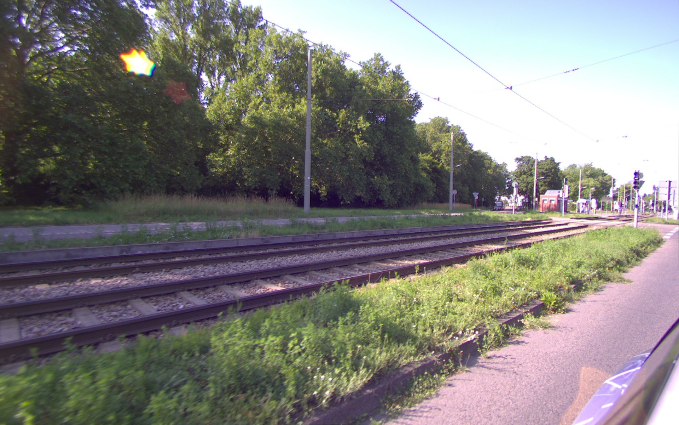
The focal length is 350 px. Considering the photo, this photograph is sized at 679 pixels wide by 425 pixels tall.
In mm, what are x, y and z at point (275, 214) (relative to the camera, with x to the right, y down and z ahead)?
(-3281, 331, 19446)

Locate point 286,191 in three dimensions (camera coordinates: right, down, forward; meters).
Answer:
(-6.76, -2.32, 49.01)

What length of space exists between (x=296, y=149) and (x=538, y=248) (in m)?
28.9

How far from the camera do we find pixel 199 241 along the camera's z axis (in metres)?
9.59

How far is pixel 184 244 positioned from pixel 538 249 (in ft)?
28.1

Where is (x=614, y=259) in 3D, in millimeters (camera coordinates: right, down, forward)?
(7199, 1257, 9046)

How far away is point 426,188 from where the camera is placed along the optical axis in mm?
54490

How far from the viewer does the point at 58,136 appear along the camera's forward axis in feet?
63.2

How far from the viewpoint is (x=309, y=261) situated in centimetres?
803

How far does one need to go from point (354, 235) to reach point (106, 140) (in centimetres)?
1689

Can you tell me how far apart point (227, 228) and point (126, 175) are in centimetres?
1508

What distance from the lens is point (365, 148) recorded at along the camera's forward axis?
1582 inches

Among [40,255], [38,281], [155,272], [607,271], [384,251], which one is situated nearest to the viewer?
[38,281]

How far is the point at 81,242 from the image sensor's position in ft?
26.6

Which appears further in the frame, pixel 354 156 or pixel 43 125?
pixel 354 156

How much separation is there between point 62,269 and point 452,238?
1241 centimetres

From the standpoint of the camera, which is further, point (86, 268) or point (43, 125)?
point (43, 125)

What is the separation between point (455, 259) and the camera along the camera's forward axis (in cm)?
846

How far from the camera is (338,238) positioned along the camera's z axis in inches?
476

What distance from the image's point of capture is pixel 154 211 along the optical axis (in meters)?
14.8

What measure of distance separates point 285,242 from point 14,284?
620 centimetres

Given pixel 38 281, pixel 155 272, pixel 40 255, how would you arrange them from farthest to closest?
pixel 40 255 → pixel 155 272 → pixel 38 281

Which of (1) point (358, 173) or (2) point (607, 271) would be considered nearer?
(2) point (607, 271)
